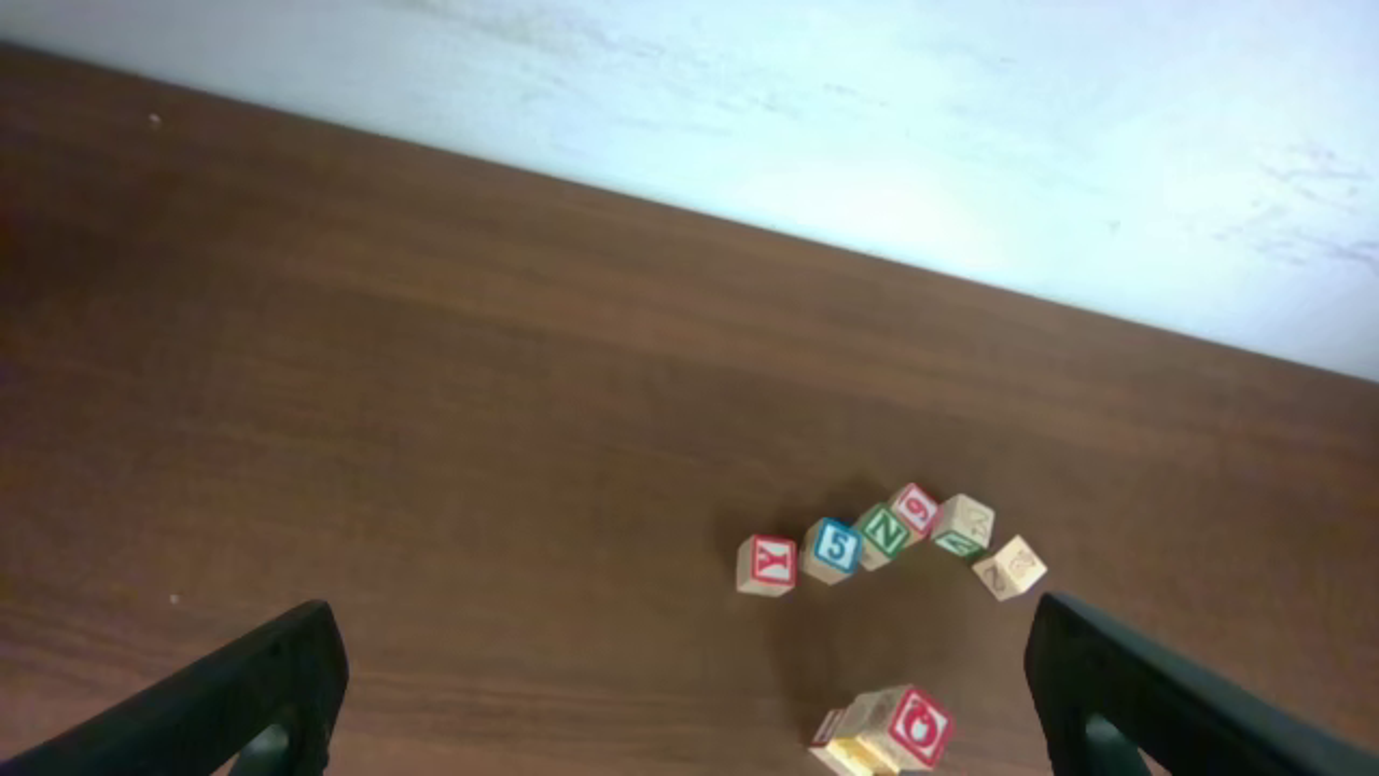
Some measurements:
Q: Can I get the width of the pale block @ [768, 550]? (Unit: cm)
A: 3.7 centimetres
